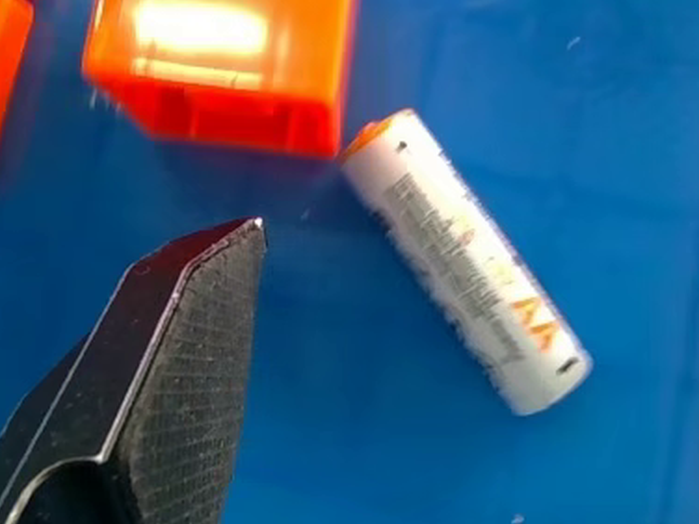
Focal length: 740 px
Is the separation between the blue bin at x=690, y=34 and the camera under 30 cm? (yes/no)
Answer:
Yes
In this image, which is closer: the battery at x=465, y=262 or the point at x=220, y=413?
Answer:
The point at x=220, y=413
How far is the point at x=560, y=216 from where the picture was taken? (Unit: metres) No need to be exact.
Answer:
0.14 m
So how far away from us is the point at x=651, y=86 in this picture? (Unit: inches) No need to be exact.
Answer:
5 in
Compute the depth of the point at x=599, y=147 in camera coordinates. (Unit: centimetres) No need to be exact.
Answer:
14 cm
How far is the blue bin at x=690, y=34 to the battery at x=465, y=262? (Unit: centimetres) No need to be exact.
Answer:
7 cm
